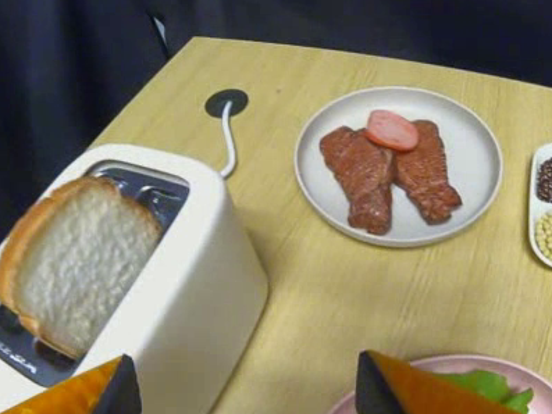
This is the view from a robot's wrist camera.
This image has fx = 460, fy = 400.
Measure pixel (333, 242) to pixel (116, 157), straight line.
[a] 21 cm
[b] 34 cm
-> a
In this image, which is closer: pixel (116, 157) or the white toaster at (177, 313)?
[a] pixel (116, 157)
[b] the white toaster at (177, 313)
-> b
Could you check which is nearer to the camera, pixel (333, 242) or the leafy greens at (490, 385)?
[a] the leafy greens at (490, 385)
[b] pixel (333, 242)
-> a
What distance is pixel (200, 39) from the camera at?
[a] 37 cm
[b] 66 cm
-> b
